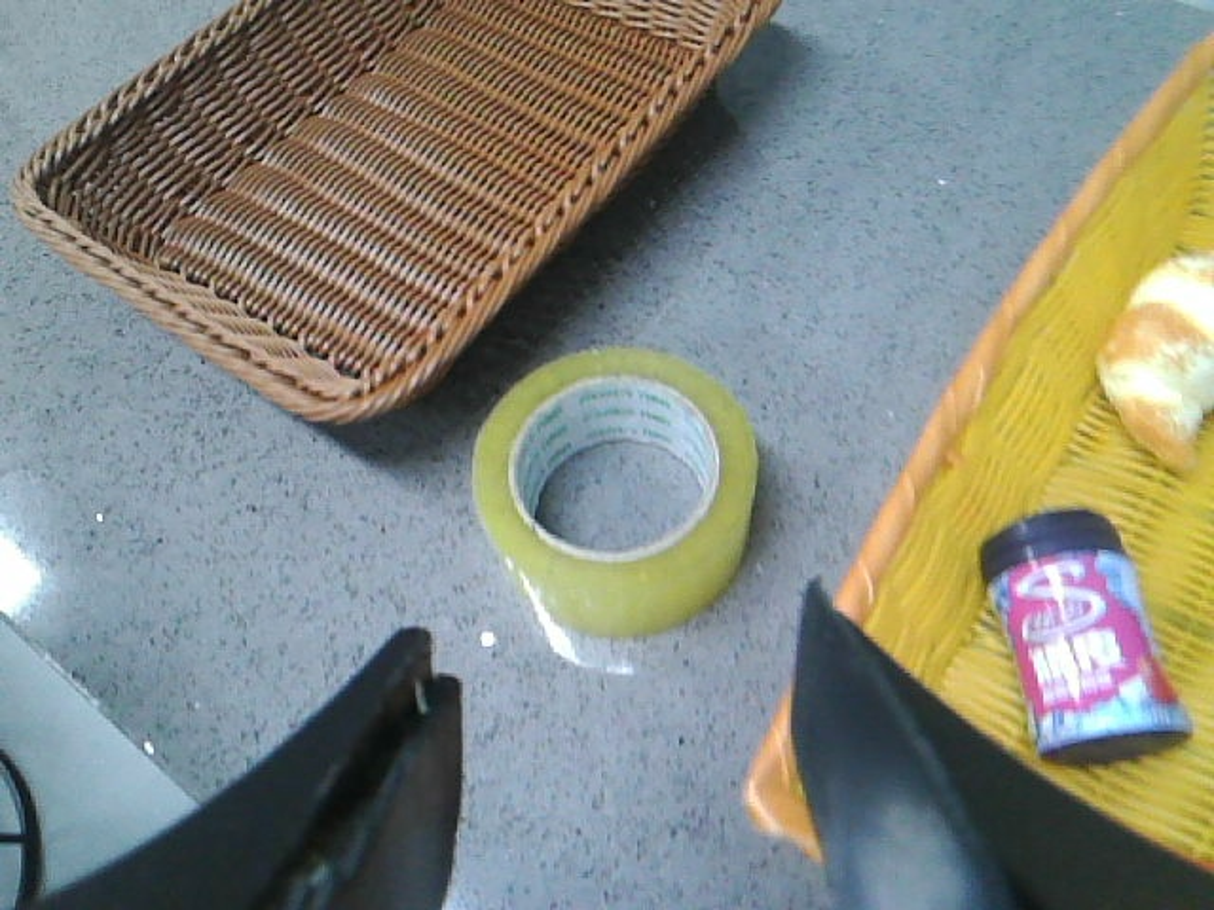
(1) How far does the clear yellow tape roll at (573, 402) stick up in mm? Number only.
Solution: 48
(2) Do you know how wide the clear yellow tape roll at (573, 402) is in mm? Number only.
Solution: 106
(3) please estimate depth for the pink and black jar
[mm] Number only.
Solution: 314
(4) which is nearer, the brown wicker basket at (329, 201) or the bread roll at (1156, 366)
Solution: bread roll
